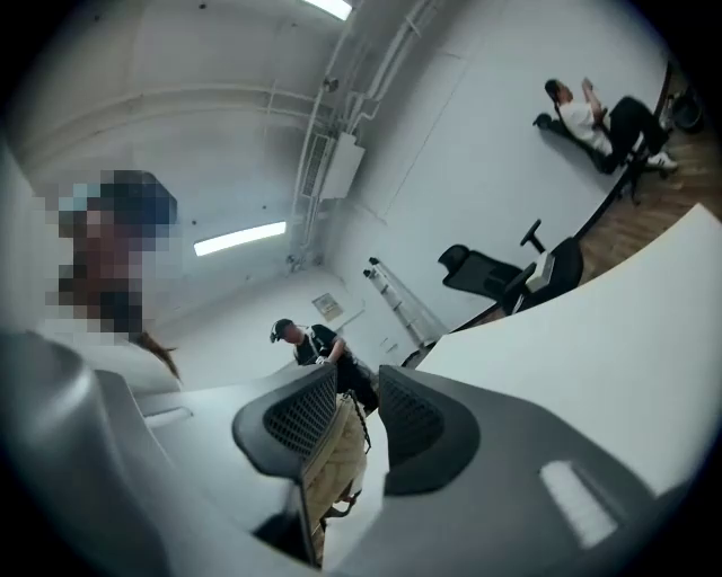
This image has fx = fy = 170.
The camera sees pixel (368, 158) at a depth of 216 centimeters.
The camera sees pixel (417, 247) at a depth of 223 centimeters.
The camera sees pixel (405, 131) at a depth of 167 centimeters.
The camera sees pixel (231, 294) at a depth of 264 centimeters.
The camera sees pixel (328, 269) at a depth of 372 centimeters.
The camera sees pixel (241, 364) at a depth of 211 centimeters.
